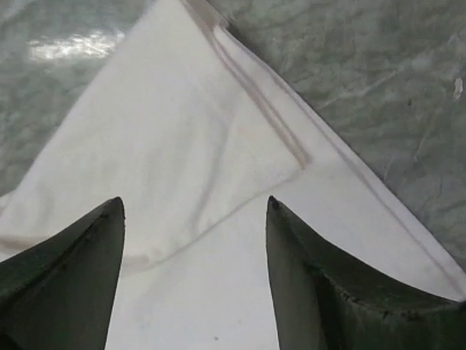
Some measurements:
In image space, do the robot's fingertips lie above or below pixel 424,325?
above

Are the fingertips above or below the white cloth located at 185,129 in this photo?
below

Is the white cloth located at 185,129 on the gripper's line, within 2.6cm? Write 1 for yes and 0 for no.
0

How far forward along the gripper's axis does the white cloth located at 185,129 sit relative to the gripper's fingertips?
8cm

